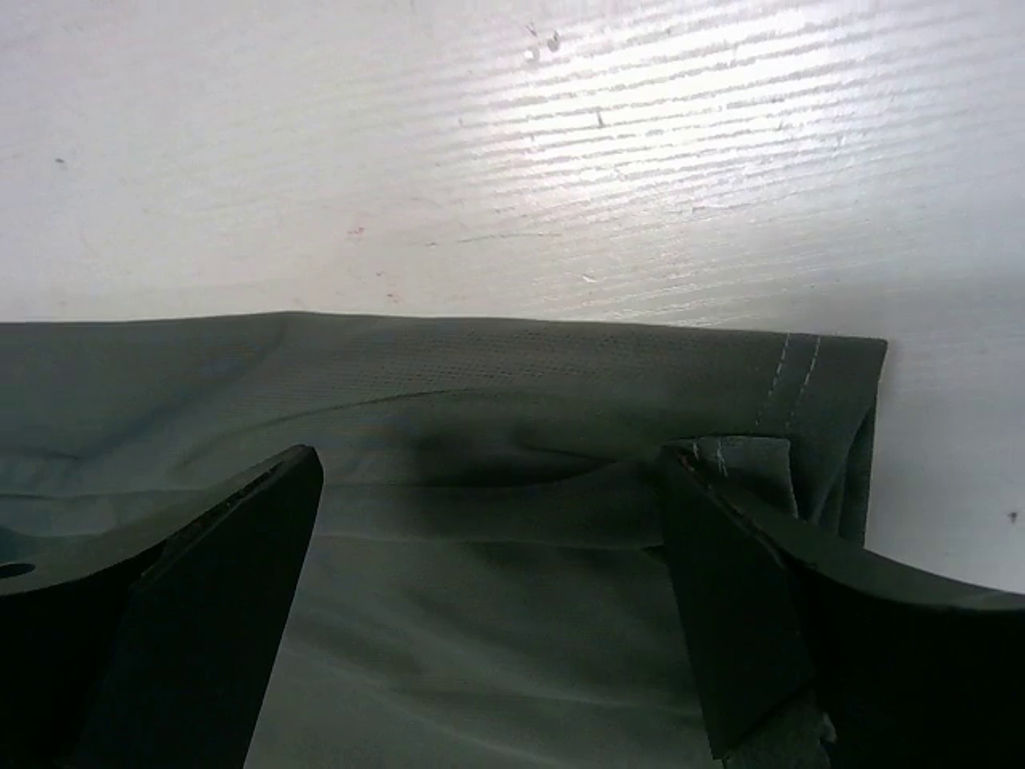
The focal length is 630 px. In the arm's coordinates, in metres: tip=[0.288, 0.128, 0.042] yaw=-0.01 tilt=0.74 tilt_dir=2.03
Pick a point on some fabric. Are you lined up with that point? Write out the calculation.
Fabric: pixel (486, 620)
Going straight down, the gripper lands at: (531, 429)
Error right in the picture ≈ -0.016 m
Error up in the picture ≈ -0.068 m
Picture right, in the arm's axes = (cos(yaw), sin(yaw)) = (cos(-0.01), sin(-0.01)) = (1.000, -0.010)
Picture up, in the arm's axes = (-sin(yaw), cos(yaw)) = (0.010, 1.000)
Move = error right × picture right + error up × picture up = -0.016 × (1.000, -0.010) + (-0.068) × (0.010, 1.000) = (-0.017, -0.068) m
New position = tip + move = (0.288, 0.128) + (-0.017, -0.068) = (0.271, 0.060) m
Length of the move = √((-0.017)² + (-0.068)²) = 0.070 m
Lined up (within 0.02 m)? 0.070 ≥ 0.02, so no
